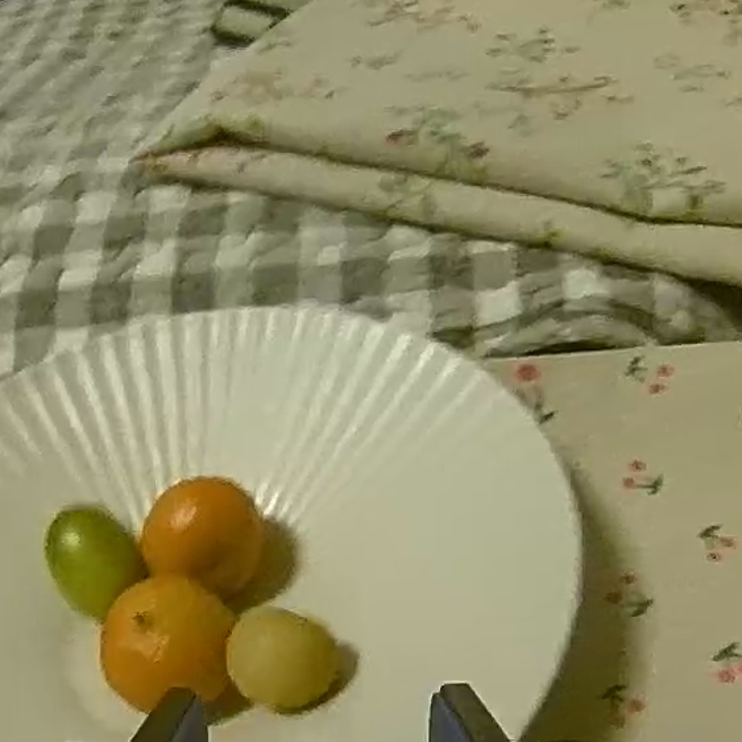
Measured along the camera's axes, the move that sends the beige floral fabric @ <695, 94> to where the white plate @ <423, 498> is comes to 13cm left, 16cm down and 9cm back.
Which way the white plate @ <423, 498> moves to reach the green tomato @ <94, 559>, left or right in the image: left.
If the robot picked up the yellow-green fruit @ <285, 659>, it would carry it to the beige floral fabric @ <695, 94> by moving it to the right in the frame.
Toward the yellow-green fruit @ <285, 659>, the white plate @ <423, 498> must move in the image in this vertical direction: down.
In image terms, the vertical direction the green tomato @ <94, 559> must move to reach the beige floral fabric @ <695, 94> is up.
the depth move for the yellow-green fruit @ <285, 659> to reach the beige floral fabric @ <695, 94>, relative to the camera, is farther
